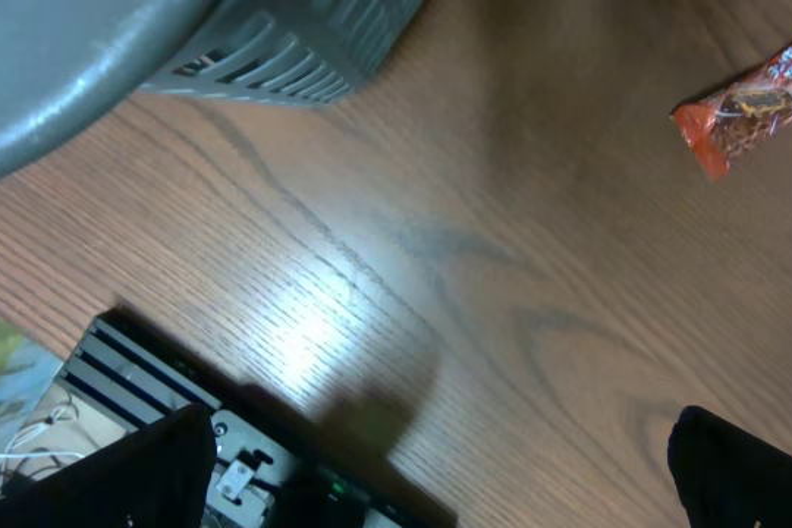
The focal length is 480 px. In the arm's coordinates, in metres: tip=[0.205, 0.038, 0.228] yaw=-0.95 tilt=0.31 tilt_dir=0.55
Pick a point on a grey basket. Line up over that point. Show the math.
Grey basket: at (276, 52)
Going straight down, the gripper lands at: (432, 263)
Error right in the image ≈ -0.049 m
Error up in the image ≈ 0.090 m
Image right, in the arm's axes = (cos(yaw), sin(yaw)) = (cos(-0.95), sin(-0.95)) = (0.582, -0.813)
Image up, in the arm's axes = (-sin(yaw), cos(yaw)) = (0.813, 0.582)
Move = error right * image right + error up * image up = -0.049 * (0.582, -0.813) + 0.090 * (0.813, 0.582) = (0.045, 0.092) m
Target = tip + move = (0.205, 0.038) + (0.045, 0.092) = (0.250, 0.130) m
Distance to move = sqrt(0.045^2 + 0.092^2) = 0.102 m
Lined up before the move (within 0.02 m)? 0.102 >= 0.02, so no
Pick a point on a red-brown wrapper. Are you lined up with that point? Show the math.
Red-brown wrapper: at (725, 123)
Going straight down, the gripper lands at: (432, 263)
Error right in the image ≈ 0.188 m
Error up in the image ≈ 0.096 m
Image right, in the arm's axes = (cos(yaw), sin(yaw)) = (cos(-0.95), sin(-0.95)) = (0.582, -0.813)
Image up, in the arm's axes = (-sin(yaw), cos(yaw)) = (0.813, 0.582)
Move = error right * image right + error up * image up = 0.188 * (0.582, -0.813) + 0.096 * (0.813, 0.582) = (0.187, -0.097) m
Target = tip + move = (0.205, 0.038) + (0.187, -0.097) = (0.392, -0.059) m
Distance to move = sqrt(0.187^2 + (-0.097)^2) = 0.211 m
Lined up (within 0.02 m)? 0.211 >= 0.02, so no
